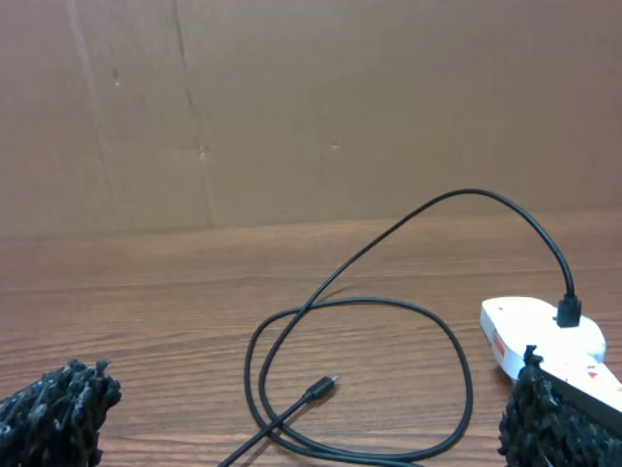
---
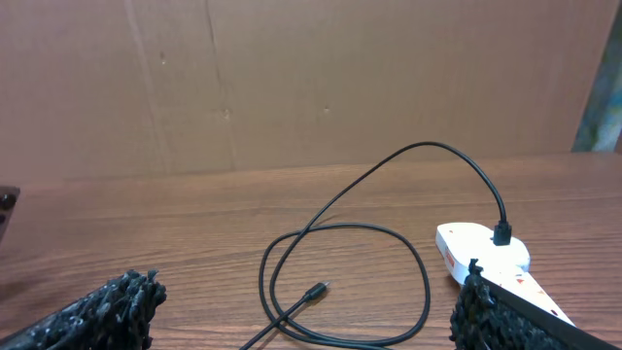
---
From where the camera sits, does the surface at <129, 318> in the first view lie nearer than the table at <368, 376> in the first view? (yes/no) no
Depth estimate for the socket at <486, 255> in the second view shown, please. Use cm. 28.6 cm
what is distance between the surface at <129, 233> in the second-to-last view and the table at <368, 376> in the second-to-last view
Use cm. 46.7 cm
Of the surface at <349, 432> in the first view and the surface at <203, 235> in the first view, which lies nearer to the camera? the surface at <349, 432> in the first view
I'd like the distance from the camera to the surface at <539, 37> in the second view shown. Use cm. 52.1 cm
